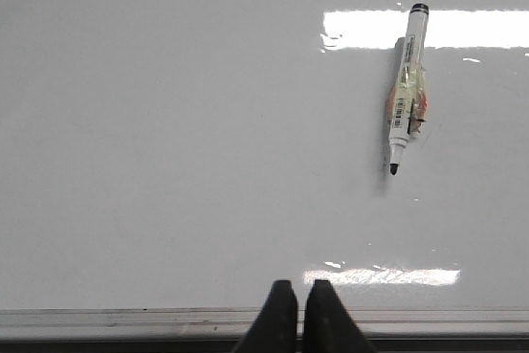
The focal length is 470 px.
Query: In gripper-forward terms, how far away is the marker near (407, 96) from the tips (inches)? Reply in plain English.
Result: The forward distance from the fingertips along the approach axis to the marker near (407, 96) is 9.7 in.
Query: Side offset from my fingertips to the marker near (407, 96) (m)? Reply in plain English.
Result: The arm's lateral step to align the jaws with the marker near (407, 96) is 0.081 m right.
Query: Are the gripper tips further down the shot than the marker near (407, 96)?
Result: Yes.
